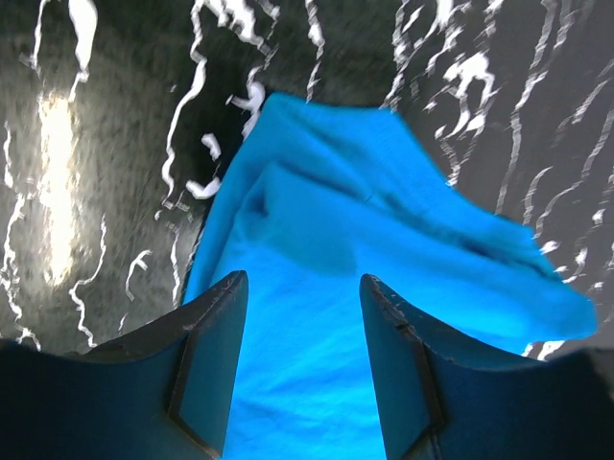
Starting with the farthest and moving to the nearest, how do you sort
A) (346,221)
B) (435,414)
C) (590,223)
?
1. (590,223)
2. (346,221)
3. (435,414)

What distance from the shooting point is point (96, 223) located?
167 mm

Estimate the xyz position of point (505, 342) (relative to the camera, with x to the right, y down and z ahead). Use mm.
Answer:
(123, 69, 233)

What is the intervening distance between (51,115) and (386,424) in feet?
0.540

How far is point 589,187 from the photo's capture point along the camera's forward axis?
0.857 ft

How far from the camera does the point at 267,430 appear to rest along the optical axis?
0.717 ft

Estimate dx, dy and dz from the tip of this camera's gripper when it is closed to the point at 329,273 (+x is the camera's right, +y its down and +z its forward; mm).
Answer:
(13, 1, 40)

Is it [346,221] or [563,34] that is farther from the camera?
[563,34]

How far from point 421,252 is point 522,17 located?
134mm

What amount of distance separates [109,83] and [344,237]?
0.121 m

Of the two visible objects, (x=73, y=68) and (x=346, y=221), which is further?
(x=346, y=221)

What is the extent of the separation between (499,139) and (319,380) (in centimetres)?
17.8

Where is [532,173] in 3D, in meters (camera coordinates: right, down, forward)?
(0.145, -0.039, 0.239)

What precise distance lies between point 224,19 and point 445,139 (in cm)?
12.9

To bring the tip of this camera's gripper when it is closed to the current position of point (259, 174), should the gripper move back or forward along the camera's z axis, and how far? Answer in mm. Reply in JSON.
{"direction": "forward", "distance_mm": 27}

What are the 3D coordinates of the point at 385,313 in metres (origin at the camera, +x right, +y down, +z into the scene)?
(0.022, 0.023, 0.105)

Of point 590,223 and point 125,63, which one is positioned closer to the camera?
point 125,63

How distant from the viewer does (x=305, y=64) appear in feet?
0.556

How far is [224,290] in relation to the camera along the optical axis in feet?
0.385

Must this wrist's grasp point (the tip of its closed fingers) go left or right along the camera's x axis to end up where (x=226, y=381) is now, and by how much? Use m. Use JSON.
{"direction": "left", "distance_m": 0.023}

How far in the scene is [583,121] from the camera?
236mm

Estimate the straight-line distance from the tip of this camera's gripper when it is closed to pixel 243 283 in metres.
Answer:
0.024

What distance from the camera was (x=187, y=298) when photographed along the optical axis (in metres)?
0.191

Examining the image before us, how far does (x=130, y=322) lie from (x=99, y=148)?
8.9 cm

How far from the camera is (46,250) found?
0.165 m

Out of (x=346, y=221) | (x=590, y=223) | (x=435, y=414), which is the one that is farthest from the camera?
(x=590, y=223)

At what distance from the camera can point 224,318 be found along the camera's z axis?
0.360ft
